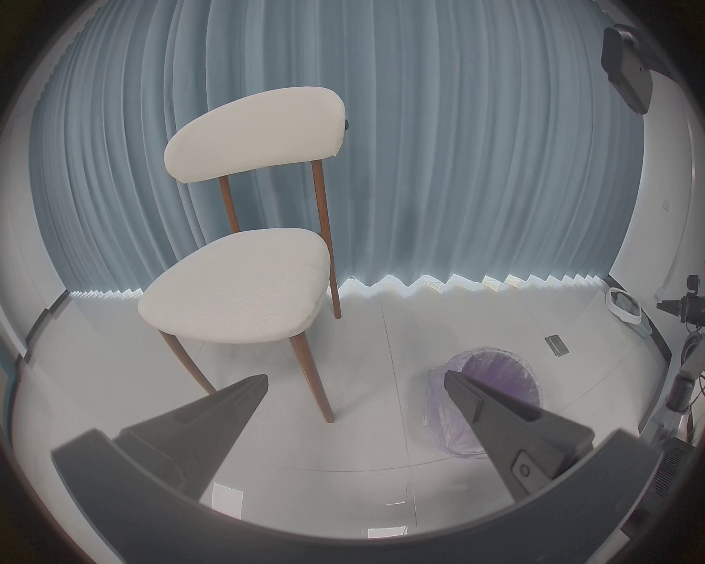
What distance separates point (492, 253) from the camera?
32.65 inches

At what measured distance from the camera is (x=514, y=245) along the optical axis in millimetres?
817

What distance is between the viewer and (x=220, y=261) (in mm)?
357

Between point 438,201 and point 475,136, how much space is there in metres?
0.32

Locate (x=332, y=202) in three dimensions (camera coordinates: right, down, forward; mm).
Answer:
(-77, -307, 696)

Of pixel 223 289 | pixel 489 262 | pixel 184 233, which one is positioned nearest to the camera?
pixel 223 289

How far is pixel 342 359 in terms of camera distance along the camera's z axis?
66.0 centimetres

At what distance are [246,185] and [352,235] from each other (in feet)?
1.62

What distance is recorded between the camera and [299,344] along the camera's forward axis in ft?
0.92

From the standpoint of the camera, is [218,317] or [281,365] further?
[281,365]

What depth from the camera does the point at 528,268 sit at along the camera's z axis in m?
0.91

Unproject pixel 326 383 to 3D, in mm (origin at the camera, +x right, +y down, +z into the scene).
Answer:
(-84, 335, 588)

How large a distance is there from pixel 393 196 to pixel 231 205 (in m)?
0.61

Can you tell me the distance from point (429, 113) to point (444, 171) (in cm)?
25.8

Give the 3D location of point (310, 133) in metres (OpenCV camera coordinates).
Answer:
(-0.086, -0.311, 0.331)

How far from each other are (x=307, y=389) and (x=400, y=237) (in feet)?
2.38

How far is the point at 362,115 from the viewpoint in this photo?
1.686 ft

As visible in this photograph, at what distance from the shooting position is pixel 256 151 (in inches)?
14.48

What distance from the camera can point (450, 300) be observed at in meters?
0.90

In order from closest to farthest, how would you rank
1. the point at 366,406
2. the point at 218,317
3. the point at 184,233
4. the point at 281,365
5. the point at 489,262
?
the point at 218,317 < the point at 366,406 < the point at 281,365 < the point at 184,233 < the point at 489,262

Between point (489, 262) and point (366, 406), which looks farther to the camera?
point (489, 262)

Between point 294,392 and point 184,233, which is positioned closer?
point 294,392

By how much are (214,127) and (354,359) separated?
805 mm
